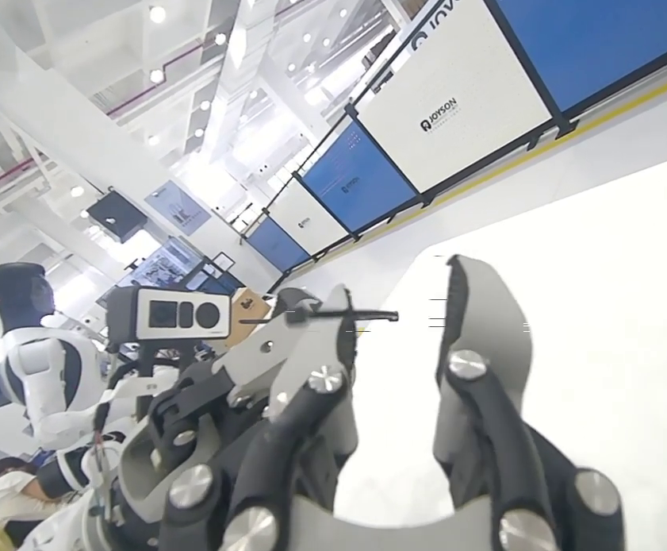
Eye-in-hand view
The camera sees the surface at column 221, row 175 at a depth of 6.60 metres.
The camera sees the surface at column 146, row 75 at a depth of 5.96 metres.
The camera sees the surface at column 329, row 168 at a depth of 3.57 metres.
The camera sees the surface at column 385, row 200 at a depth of 3.42 metres.
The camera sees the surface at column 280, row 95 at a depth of 6.17 metres.
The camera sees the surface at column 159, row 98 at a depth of 6.10 metres.
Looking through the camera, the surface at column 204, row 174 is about 6.59 metres away.
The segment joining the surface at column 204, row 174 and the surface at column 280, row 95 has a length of 1.80 metres.
